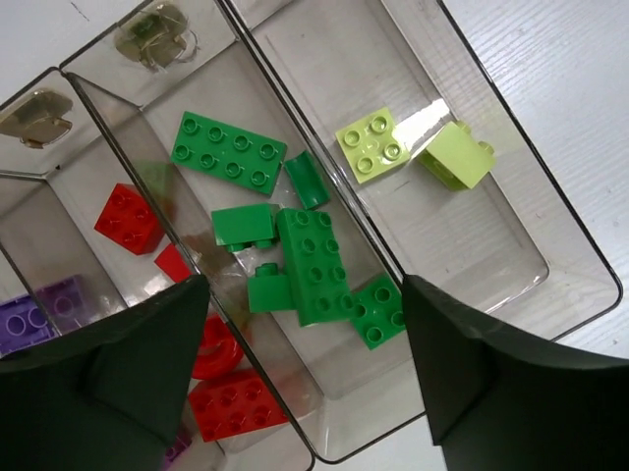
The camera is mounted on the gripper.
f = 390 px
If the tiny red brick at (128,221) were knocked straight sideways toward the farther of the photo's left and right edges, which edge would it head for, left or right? right
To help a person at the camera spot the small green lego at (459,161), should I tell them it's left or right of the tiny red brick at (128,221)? right
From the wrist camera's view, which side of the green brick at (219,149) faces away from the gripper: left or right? left
